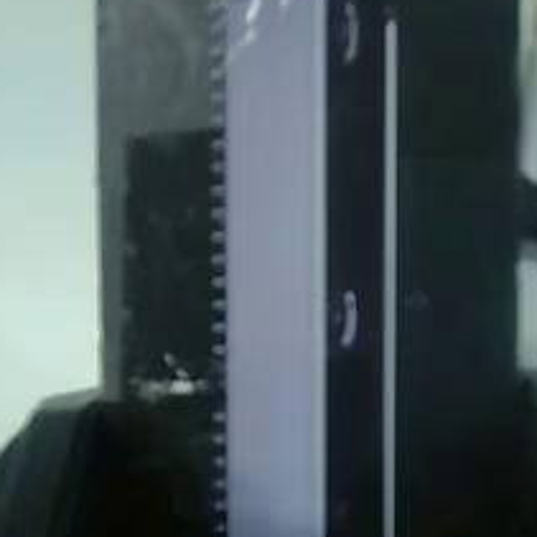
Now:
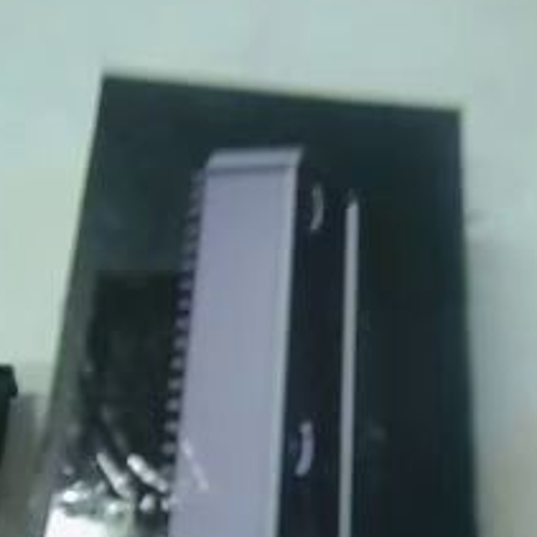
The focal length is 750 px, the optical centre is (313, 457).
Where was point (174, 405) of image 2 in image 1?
moved
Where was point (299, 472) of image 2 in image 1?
moved
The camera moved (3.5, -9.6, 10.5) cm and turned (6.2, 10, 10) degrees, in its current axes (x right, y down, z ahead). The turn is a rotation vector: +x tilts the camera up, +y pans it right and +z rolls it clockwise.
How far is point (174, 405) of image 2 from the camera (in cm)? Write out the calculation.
Same point in image 1: it moved, so can't triangulate
Depth by eye ≈ 10.3 cm
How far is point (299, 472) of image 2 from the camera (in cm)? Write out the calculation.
Same point in image 1: it moved, so can't triangulate
Depth by eye ≈ 10.0 cm
